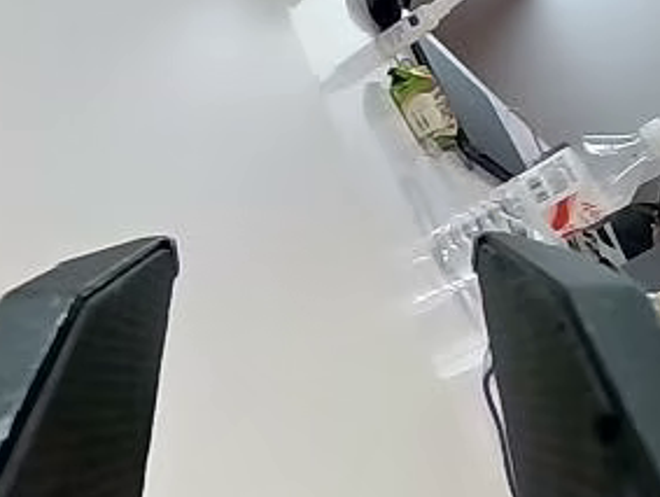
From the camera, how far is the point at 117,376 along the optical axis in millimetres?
82

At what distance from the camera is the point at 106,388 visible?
7.8cm

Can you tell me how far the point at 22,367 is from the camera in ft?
0.220

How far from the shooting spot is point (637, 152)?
0.596 metres

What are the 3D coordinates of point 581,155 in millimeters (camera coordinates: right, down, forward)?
(217, -81, 603)

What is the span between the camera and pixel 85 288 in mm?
78

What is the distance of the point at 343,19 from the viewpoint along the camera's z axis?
2.544 ft

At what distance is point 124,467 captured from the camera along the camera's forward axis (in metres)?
0.084

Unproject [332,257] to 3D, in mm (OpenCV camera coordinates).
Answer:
(2, 6, 474)

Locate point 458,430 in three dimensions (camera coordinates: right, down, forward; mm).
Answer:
(89, 125, 496)

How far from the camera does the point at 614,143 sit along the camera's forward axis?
0.606 m

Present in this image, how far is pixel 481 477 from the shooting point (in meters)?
0.490
